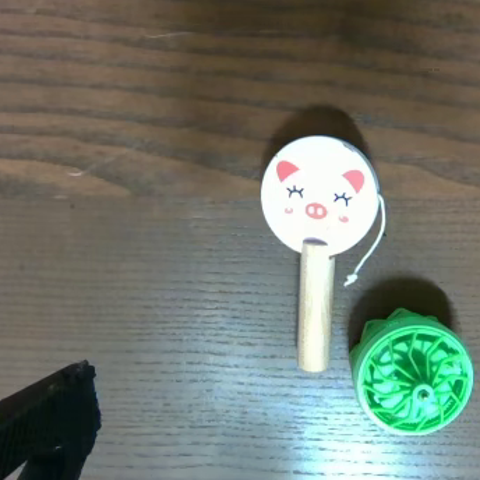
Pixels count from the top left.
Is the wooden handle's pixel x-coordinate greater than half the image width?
yes
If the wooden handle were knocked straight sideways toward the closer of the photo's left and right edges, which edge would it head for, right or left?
right
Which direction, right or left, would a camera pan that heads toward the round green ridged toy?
right
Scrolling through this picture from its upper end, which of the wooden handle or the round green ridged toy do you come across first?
the wooden handle
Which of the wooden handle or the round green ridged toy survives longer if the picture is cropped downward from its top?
the round green ridged toy
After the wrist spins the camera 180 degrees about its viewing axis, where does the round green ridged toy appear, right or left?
left
